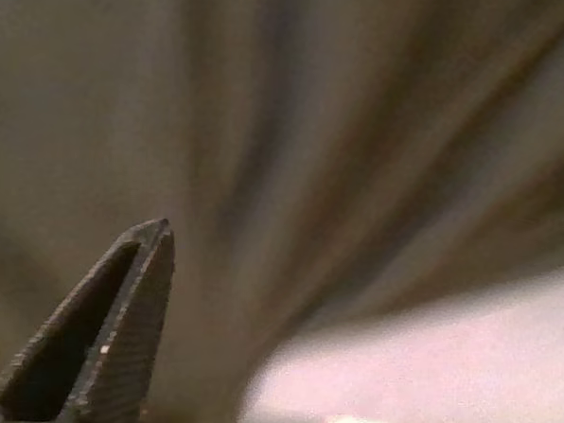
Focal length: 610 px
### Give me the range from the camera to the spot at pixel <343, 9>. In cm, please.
I'd say 28.5 cm.

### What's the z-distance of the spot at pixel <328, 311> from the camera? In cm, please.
The depth is 33.4 cm.

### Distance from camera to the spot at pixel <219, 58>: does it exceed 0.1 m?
Yes.

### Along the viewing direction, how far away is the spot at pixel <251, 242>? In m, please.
Depth: 0.337 m.

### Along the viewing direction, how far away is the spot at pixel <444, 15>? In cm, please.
It's about 27.9 cm away.

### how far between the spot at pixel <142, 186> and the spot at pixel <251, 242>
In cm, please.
6.8 cm

